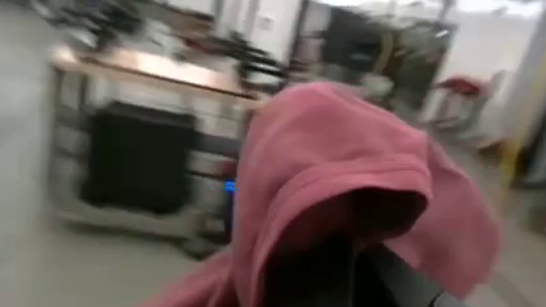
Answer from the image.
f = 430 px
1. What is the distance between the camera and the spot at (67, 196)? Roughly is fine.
7 ft
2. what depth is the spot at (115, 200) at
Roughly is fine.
7 ft
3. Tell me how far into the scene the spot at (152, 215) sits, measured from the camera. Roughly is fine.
8 ft
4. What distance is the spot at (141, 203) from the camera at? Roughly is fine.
7 ft
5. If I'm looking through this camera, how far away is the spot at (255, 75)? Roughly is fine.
7 ft
